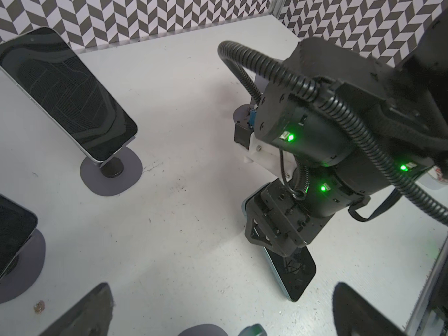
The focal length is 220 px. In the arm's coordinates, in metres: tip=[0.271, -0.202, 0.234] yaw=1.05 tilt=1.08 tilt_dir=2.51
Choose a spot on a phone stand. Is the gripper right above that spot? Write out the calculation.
Phone stand: pixel (111, 179)
Where the gripper would land: (180, 318)
Offset right in the picture ≈ -0.117 m
Offset up in the picture ≈ 0.164 m
Picture right, in the arm's axes = (cos(yaw), sin(yaw)) = (cos(1.05), sin(1.05)) = (0.498, 0.867)
Picture up, in the arm's axes = (-sin(yaw), cos(yaw)) = (-0.867, 0.498)
Move = offset right × picture right + offset up × picture up = -0.117 × (0.498, 0.867) + 0.164 × (-0.867, 0.498) = (-0.200, -0.020) m
New position = tip + move = (0.271, -0.202) + (-0.200, -0.020) = (0.071, -0.222) m
Distance to move = √((-0.200)² + (-0.020)²) = 0.201 m
Lined up (within 0.02 m)? 0.201 ≥ 0.02, so no
